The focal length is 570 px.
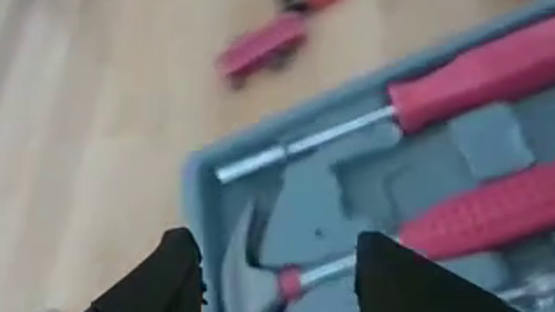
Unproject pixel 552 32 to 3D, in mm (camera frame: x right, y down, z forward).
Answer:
(106, -48, 228)

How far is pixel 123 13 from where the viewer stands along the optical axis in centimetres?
38.9

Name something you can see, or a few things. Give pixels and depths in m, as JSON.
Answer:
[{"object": "hammer", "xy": [258, 302], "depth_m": 0.225}, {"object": "red-handled screwdriver", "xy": [440, 97], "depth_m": 0.231}, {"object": "case", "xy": [491, 142], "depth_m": 0.221}]

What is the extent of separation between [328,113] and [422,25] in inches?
2.92

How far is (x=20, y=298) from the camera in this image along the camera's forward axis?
307 mm

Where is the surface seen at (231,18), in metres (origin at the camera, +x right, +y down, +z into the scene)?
(-0.028, -0.083, 0.343)

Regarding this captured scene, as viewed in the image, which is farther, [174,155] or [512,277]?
[174,155]

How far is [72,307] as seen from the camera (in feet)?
0.952

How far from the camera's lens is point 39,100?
383 millimetres

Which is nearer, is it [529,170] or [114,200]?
[529,170]

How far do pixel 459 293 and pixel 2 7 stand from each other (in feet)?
1.581

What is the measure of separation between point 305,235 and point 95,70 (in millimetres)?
213

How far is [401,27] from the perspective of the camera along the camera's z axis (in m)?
0.290

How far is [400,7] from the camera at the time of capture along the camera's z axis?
0.296m

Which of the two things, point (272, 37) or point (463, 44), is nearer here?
point (463, 44)

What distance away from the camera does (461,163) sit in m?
0.224

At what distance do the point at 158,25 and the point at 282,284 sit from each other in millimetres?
213

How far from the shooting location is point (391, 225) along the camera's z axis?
0.730 ft
